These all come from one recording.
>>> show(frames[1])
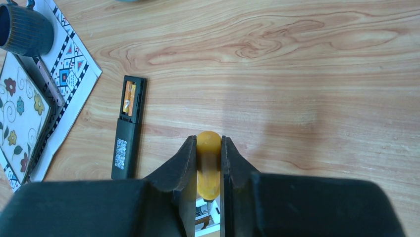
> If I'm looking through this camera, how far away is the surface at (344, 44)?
Maybe 17.5 cm.
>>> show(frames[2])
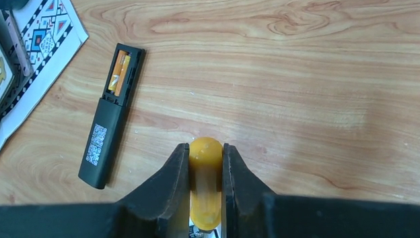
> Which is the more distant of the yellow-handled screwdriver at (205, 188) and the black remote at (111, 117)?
Looks like the black remote.
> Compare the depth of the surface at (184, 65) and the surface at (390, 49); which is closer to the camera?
The nearer one is the surface at (390, 49).
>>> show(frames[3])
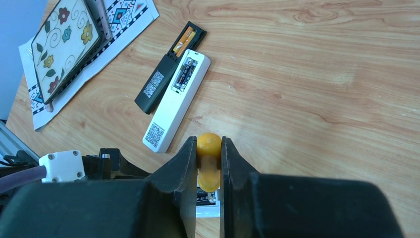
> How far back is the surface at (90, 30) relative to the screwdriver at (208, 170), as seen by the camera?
Close to 29.7 cm.
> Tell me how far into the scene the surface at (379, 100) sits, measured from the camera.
It's 20.0 cm away.
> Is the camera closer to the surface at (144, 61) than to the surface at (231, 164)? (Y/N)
N
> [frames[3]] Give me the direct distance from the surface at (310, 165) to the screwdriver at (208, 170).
About 13.8 cm apart.
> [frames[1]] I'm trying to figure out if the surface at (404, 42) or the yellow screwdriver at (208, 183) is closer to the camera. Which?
The yellow screwdriver at (208, 183) is closer to the camera.
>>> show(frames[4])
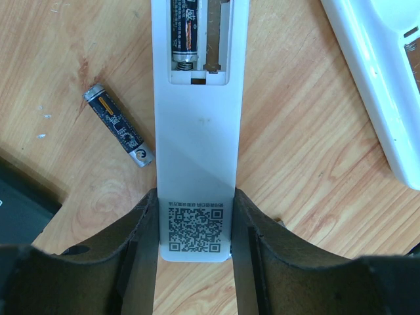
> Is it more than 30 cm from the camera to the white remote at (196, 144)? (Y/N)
N
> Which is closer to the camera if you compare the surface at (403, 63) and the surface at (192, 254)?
It's the surface at (403, 63).
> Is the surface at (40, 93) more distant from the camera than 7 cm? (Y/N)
Y
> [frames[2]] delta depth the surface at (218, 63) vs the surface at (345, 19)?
The surface at (218, 63) sits 4.8 cm further back.
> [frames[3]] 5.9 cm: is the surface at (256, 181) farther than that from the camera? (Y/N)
N
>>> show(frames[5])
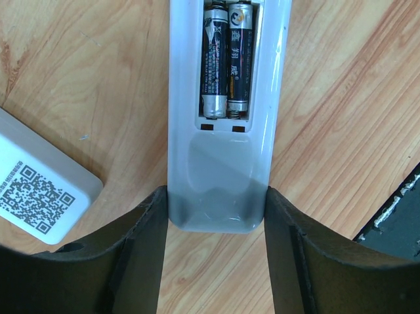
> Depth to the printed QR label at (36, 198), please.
That's 13.0 cm.
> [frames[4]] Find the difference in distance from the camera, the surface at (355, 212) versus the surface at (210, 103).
By about 4.8 cm.
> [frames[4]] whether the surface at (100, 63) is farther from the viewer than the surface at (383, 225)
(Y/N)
N
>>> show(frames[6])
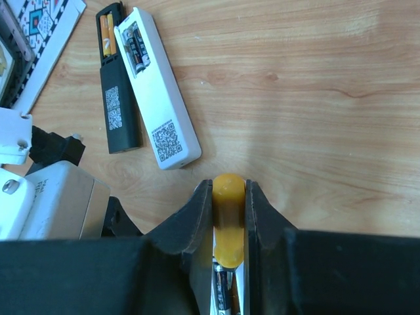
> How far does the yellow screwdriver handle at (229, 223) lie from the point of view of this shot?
Roughly 12.7 cm from the viewpoint.
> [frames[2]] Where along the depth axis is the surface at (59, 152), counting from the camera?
I'd say 35.1 cm.
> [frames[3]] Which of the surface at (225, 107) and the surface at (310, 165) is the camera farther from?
The surface at (225, 107) is further away.
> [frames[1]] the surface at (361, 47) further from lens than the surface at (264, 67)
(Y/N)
N
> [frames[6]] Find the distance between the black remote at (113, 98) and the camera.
Its depth is about 28.3 cm.
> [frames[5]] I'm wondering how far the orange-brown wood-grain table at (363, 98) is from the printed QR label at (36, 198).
It comes to 16.4 cm.
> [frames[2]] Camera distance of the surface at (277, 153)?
It's about 21.9 cm away.
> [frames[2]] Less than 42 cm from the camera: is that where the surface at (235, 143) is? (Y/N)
Y
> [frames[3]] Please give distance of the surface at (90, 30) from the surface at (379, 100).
~48.9 cm
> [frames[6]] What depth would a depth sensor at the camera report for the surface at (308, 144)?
Around 19.3 cm.
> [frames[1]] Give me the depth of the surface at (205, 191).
It's roughly 13.3 cm from the lens.
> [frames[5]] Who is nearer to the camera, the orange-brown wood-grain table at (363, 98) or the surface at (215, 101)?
The surface at (215, 101) is in front.
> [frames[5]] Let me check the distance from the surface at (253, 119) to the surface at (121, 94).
Close to 6.4 cm.
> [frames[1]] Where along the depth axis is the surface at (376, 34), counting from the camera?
That's 16.5 cm.
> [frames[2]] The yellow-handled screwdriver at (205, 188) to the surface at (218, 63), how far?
Looks like 14.7 cm.
